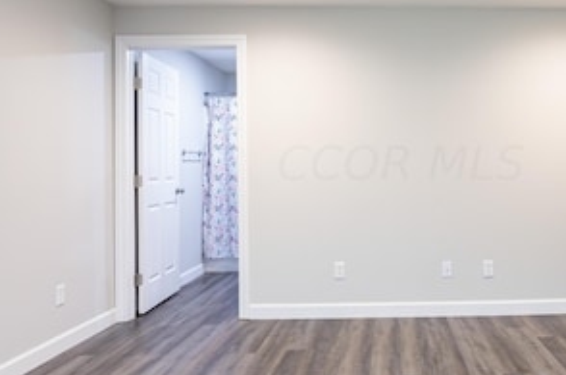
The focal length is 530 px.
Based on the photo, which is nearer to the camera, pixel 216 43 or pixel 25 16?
pixel 25 16

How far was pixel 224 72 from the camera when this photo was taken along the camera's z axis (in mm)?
6902

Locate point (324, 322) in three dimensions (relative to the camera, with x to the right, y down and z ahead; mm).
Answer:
(346, 1021, 4090)

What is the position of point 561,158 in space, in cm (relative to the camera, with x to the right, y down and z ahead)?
(221, -22, 382)

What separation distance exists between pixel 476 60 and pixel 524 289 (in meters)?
1.87

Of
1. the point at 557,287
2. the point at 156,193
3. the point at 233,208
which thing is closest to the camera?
the point at 557,287

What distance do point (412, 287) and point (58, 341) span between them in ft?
7.88

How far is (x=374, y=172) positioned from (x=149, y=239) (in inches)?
77.7

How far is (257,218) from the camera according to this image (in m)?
4.25

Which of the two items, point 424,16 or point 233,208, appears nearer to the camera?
point 424,16

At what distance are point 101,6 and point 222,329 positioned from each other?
2.57 m

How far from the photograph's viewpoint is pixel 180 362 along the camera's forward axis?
11.3ft

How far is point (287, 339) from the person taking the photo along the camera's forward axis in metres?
3.73

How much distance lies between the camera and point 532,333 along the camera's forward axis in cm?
345

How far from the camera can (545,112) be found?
3841 millimetres

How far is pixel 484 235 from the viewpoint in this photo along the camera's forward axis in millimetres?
3957

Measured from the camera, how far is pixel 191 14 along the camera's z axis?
435cm

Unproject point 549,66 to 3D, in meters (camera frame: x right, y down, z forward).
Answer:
(2.12, -0.97, 3.82)

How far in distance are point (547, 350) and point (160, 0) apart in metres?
3.73

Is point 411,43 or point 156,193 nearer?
point 411,43

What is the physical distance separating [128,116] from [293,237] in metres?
1.60

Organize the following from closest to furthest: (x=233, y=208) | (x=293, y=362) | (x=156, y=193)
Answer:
(x=293, y=362) → (x=156, y=193) → (x=233, y=208)

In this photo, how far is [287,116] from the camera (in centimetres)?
421
